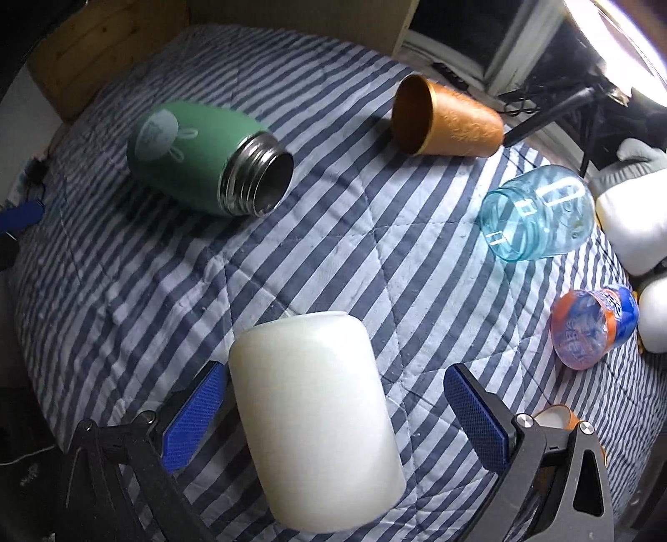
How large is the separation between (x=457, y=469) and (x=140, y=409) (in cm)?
24.7

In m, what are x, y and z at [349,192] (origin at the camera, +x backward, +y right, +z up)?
(-0.186, 0.012, 0.073)

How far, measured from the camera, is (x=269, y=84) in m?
0.217

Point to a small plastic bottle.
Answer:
(592,329)

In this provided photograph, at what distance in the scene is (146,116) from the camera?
0.118m

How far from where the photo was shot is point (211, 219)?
0.573 ft

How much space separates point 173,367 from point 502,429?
19.0cm

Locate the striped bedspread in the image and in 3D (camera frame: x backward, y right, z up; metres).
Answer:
(125, 271), at (-0.162, -0.173, 0.015)

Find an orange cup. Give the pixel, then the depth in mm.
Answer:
(446, 121), 146 mm

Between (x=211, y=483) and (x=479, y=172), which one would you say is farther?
(x=479, y=172)

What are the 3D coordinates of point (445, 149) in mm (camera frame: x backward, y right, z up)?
(-172, 90, 113)

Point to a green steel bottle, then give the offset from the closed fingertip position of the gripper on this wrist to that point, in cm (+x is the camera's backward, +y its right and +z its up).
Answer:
(204, 159), offset (0.9, -7.5, 11.1)

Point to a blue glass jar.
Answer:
(538, 213)

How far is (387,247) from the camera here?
0.179 meters

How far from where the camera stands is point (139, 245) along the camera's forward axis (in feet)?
0.554

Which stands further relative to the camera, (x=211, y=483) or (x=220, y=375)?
(x=211, y=483)

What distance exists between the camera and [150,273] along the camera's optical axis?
16.3cm

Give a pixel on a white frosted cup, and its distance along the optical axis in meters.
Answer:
(317, 417), 0.092 meters

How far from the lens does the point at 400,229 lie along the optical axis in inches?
7.19

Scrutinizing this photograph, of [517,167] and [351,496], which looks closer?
[351,496]

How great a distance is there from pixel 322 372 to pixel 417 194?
0.159 meters

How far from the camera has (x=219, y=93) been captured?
0.699ft

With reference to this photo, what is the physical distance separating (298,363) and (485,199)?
0.194 metres
